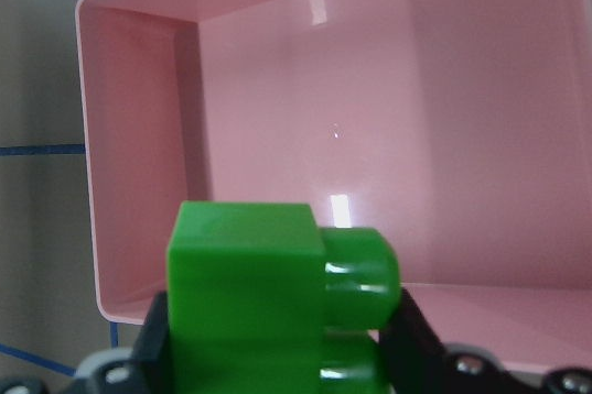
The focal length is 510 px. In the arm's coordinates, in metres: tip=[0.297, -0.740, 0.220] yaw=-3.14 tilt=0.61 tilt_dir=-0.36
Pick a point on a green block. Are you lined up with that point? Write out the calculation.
Green block: at (267, 289)
Spot straight below the gripper: (279, 314)
Offset right in the picture ≈ 0.016 m (as if seen from straight overhead; perspective puts the point's pixel left of the landing spot)
Offset up in the picture ≈ 0.015 m
Picture right, in the arm's axes = (cos(yaw), sin(yaw)) = (cos(-3.14), sin(-3.14)) = (-1.000, -0.002)
Picture up, in the arm's axes = (-sin(yaw), cos(yaw)) = (0.002, -1.000)
Move = offset right × picture right + offset up × picture up = 0.016 × (-1.000, -0.002) + 0.015 × (0.002, -1.000) = (-0.016, -0.015) m
Target = tip + move = (0.297, -0.740) + (-0.016, -0.015) = (0.281, -0.755) m
Length of the move = √((-0.016)² + (-0.015)²) = 0.022 m
Lined up (within 0.02 m)? 0.022 ≥ 0.02, so no
